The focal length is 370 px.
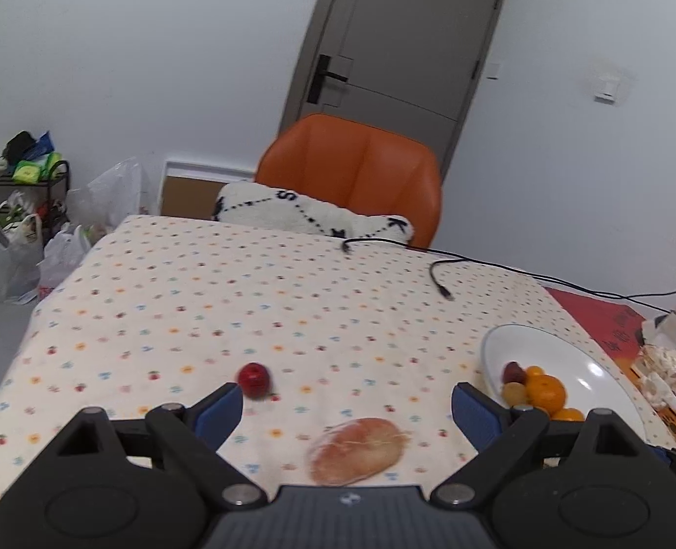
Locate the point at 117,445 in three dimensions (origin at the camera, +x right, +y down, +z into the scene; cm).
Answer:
(-5.4, 4.0, 6.9)

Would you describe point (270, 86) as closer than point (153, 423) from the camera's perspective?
No

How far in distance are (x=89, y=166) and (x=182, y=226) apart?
1471mm

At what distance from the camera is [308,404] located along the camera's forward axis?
0.25 meters

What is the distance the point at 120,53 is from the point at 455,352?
5.854 ft

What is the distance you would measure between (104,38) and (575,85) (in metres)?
2.00

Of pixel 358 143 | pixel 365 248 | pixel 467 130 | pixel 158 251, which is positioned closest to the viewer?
pixel 158 251

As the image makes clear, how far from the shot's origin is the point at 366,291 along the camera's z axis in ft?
1.42

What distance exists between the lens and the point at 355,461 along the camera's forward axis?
203 millimetres

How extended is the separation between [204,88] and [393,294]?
1471 mm

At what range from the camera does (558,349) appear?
36.5 cm

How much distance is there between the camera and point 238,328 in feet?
1.02

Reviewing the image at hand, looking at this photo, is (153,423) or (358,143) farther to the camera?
(358,143)

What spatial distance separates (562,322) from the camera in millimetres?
518

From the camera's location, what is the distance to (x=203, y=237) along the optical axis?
0.45 m

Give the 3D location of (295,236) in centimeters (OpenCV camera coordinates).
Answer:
(-6.1, -5.6, 52.7)

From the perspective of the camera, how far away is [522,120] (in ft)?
4.38
